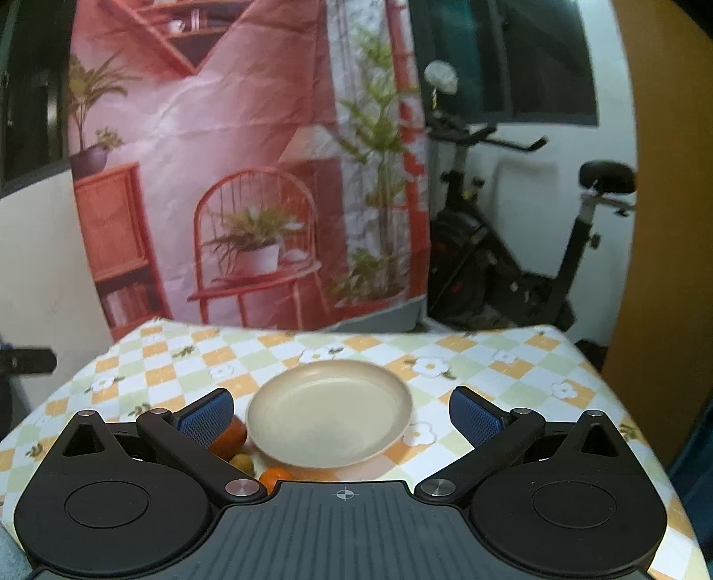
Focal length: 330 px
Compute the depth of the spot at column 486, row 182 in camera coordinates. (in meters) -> I'd say 1.397 m.
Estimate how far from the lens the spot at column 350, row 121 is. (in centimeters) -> About 101.2 cm.
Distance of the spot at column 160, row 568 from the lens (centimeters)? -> Roughly 3.3 cm from the viewpoint.
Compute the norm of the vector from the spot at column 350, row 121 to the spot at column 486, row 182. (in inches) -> About 30.1 in, straight-line.
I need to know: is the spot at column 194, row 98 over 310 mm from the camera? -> yes
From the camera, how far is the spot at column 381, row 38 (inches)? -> The spot at column 381, row 38 sits about 36.8 in away.
